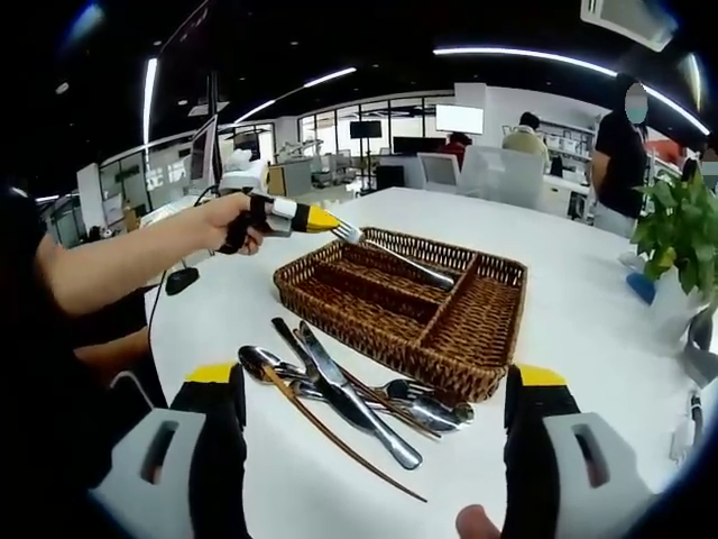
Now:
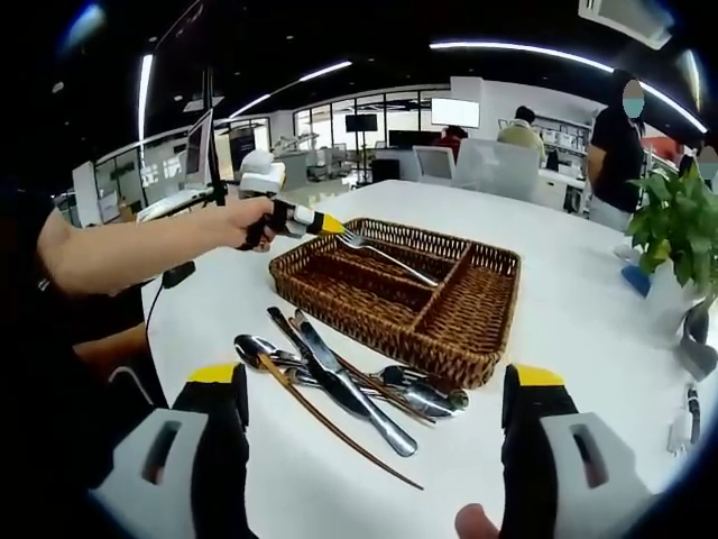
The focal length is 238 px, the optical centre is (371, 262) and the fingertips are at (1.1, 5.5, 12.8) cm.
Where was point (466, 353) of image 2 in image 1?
[472, 367]
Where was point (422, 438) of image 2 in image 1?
[427, 451]
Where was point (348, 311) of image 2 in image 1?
[353, 324]
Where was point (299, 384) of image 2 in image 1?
[304, 397]
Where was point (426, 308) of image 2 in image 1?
[433, 321]
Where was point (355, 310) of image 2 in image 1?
[360, 323]
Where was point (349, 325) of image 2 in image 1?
[354, 337]
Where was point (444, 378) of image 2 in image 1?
[450, 392]
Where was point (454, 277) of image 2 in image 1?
[461, 289]
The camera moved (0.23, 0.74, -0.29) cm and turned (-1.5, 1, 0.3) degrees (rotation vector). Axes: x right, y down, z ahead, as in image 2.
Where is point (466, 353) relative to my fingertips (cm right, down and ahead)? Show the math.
Match in image 1: (472, 367)
Lens distortion: too large to triangulate
Estimated depth ~ 19.7 cm
Right of the camera ~ 8.8 cm
Down from the camera ~ 8.4 cm
From the fingertips = (right, down, depth) - fingertips = (8.8, 8.4, 19.7) - (1.1, 5.5, 12.8) = (7.7, 2.9, 6.9) cm
Is that point where the fingertips would close? no
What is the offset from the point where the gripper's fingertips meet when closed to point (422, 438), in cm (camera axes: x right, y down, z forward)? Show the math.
Match in image 1: (427, 451)
Lens distortion: too large to triangulate
Estimated depth ~ 16.6 cm
Right of the camera ~ 4.5 cm
Down from the camera ~ 15.8 cm
From the fingertips = (right, down, depth) - fingertips = (4.5, 15.8, 16.6) - (1.1, 5.5, 12.8) = (3.4, 10.3, 3.8) cm
Is that point where the fingertips would close? no
